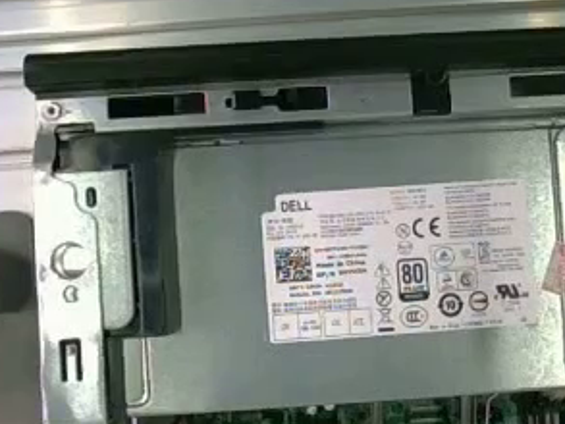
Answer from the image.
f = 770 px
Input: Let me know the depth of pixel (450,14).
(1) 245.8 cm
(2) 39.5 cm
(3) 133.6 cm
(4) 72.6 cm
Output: (2) 39.5 cm
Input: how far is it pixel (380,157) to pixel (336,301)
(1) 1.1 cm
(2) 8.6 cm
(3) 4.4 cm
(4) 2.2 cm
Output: (3) 4.4 cm
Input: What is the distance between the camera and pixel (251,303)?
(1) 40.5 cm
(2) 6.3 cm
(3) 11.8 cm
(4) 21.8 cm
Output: (4) 21.8 cm
